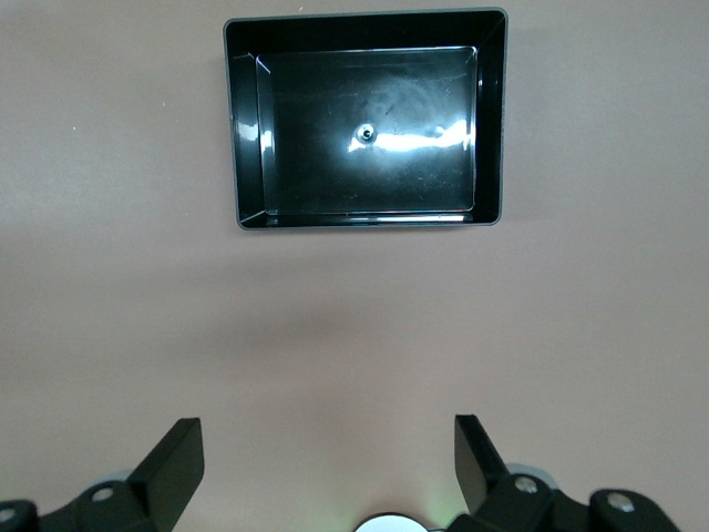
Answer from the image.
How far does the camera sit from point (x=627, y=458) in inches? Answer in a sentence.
The distance between the camera and point (x=627, y=458) comes out to 26.4 inches.
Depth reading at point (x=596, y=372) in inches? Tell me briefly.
The range from the camera to point (x=596, y=372) is 25.4 inches.
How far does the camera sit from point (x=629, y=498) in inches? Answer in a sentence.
From where the picture was taken, point (x=629, y=498) is about 3.7 inches away.
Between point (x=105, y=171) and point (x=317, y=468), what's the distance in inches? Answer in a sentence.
Measured point to point, point (x=105, y=171) and point (x=317, y=468) are 22.3 inches apart.
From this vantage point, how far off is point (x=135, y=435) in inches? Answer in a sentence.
From where the picture was taken, point (x=135, y=435) is about 28.0 inches away.
